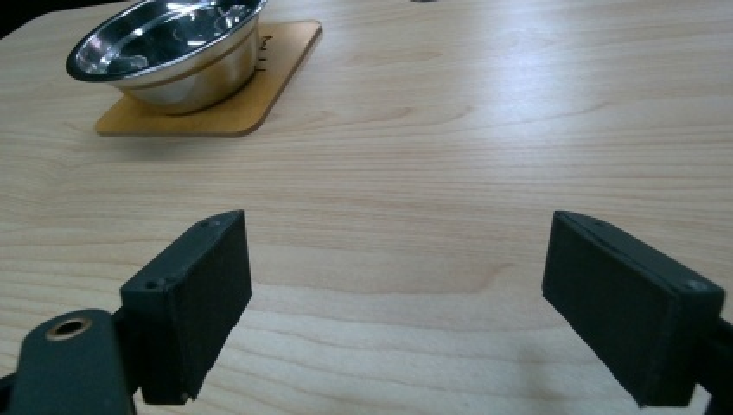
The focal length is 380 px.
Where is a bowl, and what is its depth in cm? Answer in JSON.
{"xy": [166, 30], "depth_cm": 28.6}
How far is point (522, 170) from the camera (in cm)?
16.8
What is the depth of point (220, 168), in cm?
21.4
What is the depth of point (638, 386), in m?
0.068
